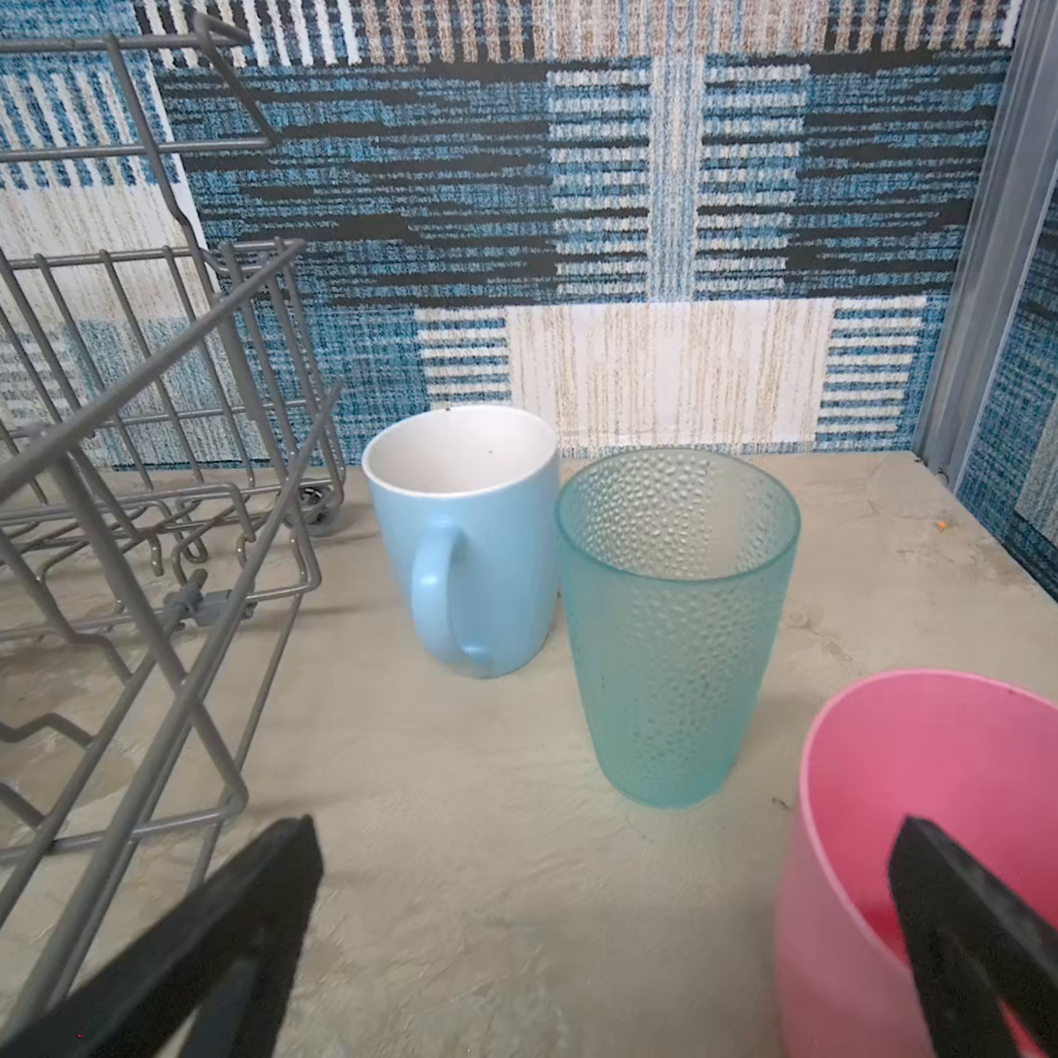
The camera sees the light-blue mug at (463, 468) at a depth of 30 cm.
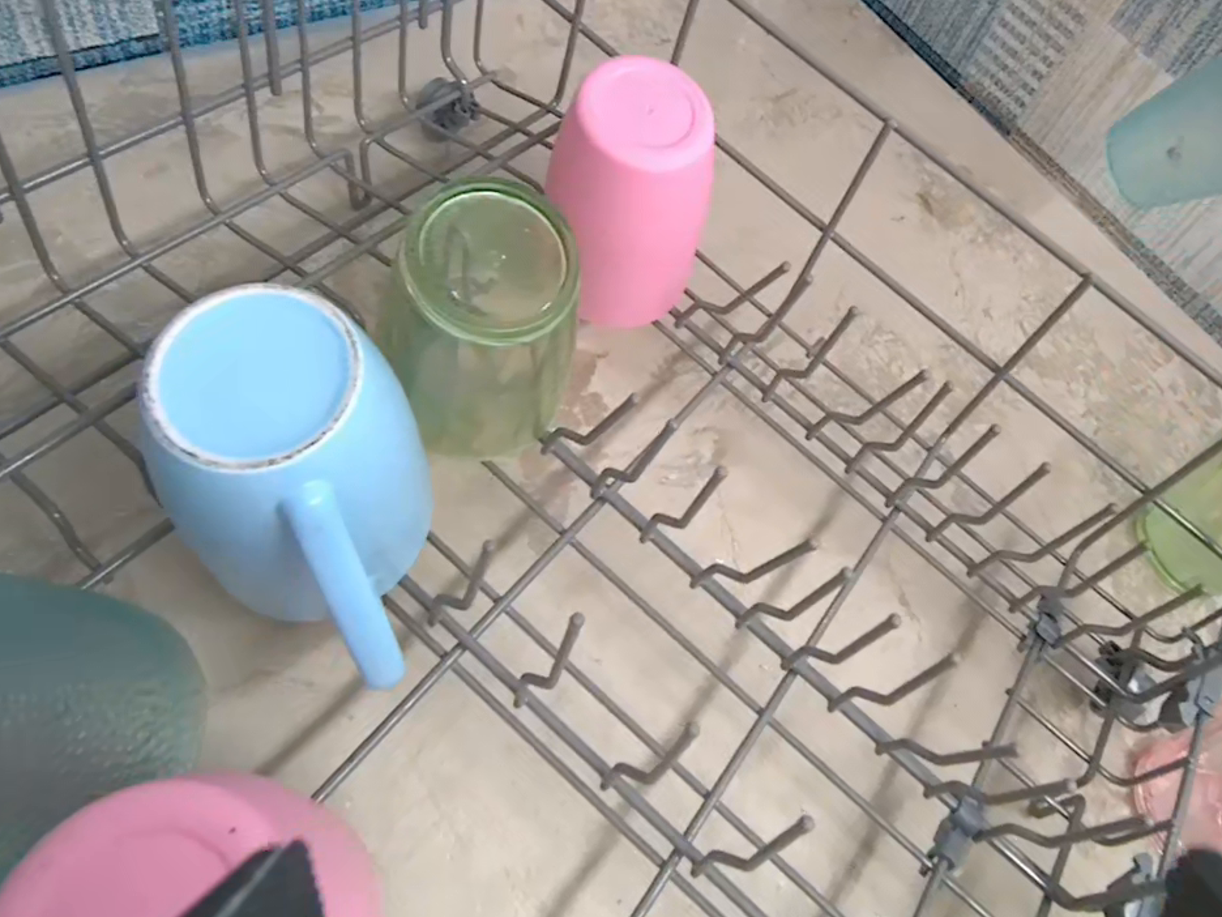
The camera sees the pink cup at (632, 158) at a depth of 35 cm.
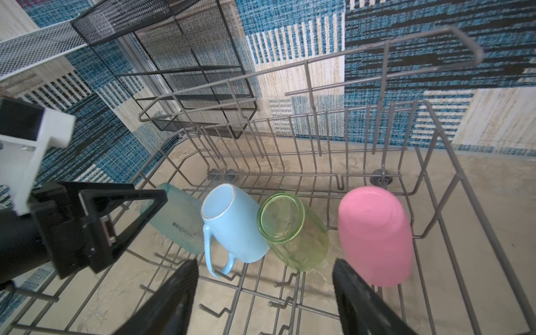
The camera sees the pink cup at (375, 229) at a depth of 18 cm.
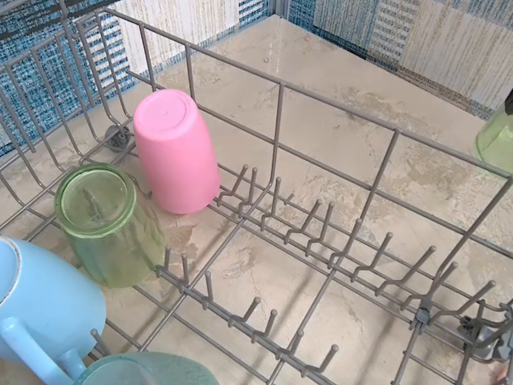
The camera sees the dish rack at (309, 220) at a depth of 43 cm.
